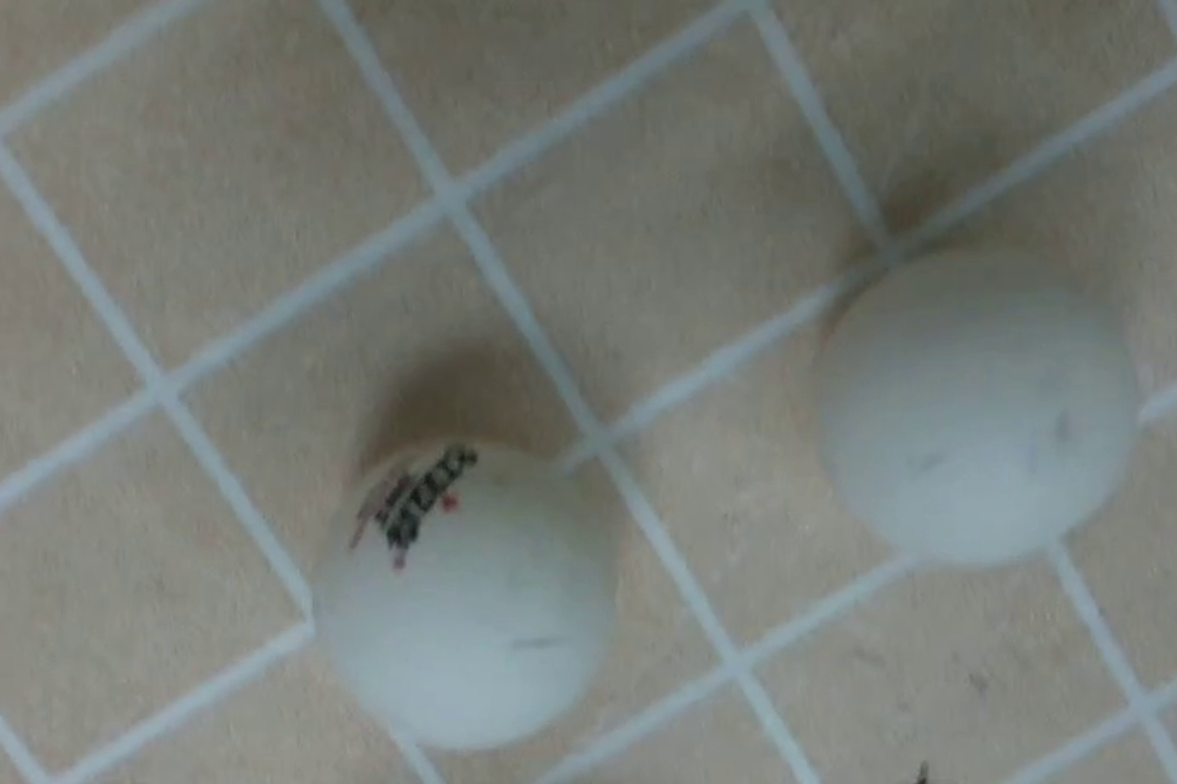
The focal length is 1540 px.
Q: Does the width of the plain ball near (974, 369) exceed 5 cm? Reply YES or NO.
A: NO
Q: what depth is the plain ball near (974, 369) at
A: Around 18.3 cm.
